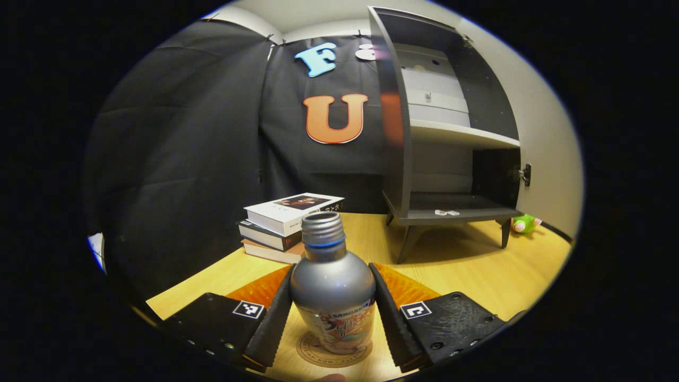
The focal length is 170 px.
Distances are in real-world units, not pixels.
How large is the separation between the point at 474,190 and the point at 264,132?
92.5 cm

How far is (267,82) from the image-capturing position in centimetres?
67.4

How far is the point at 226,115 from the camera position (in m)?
0.552

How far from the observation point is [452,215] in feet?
0.904

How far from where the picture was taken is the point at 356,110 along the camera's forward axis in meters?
0.663

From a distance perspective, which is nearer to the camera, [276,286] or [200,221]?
[276,286]

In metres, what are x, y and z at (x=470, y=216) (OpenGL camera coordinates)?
(0.261, -0.053, -0.254)

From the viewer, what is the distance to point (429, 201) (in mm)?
383

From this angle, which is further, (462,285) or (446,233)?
(446,233)

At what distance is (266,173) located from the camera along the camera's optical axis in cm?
75.5

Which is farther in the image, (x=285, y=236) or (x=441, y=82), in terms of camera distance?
(x=441, y=82)

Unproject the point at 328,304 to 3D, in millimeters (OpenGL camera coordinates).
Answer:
(-5, -73, -79)

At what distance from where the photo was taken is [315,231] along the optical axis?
0.088m

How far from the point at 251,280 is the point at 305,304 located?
259mm

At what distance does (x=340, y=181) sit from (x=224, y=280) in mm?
577

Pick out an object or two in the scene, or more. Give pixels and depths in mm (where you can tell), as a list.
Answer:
- dark cabinet (395, 132): 299 mm
- wooden table (478, 266)
- round wooden coaster (318, 354)
- silver bottle (332, 286): 83 mm

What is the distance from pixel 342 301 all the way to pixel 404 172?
241 mm

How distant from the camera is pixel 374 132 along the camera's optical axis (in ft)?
2.163
